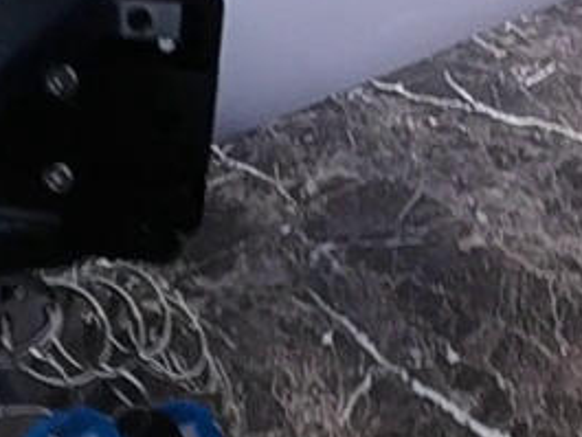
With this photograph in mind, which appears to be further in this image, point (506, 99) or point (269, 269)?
point (506, 99)

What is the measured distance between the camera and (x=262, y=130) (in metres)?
0.665

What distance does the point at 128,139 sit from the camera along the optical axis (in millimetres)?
171

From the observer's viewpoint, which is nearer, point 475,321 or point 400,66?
point 475,321

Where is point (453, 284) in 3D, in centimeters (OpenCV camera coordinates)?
(9.0, 3.6, 40.8)

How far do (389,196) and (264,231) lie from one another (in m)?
0.088

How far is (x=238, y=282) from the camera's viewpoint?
1.531ft

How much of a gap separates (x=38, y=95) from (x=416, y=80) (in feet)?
1.806

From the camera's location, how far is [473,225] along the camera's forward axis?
0.448 m

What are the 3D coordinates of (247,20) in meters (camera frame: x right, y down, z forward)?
(-0.039, -0.184, 0.686)

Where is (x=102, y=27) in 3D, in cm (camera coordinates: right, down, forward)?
(-3.9, -4.0, 15.0)

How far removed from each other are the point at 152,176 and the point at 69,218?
0.077 ft

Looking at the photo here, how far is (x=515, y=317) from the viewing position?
1.215ft

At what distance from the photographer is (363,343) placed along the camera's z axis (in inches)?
15.19

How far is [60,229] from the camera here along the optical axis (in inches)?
6.17

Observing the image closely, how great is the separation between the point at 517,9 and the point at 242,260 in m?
0.491

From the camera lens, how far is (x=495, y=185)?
0.479 metres

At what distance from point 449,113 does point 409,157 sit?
6.9 cm

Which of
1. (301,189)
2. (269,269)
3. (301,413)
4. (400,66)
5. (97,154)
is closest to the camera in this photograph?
(97,154)

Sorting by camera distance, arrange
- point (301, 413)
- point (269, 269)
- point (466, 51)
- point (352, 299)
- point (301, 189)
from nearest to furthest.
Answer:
1. point (301, 413)
2. point (352, 299)
3. point (269, 269)
4. point (301, 189)
5. point (466, 51)

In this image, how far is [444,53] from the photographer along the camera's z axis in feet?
2.312

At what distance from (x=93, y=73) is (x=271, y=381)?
9.92 inches
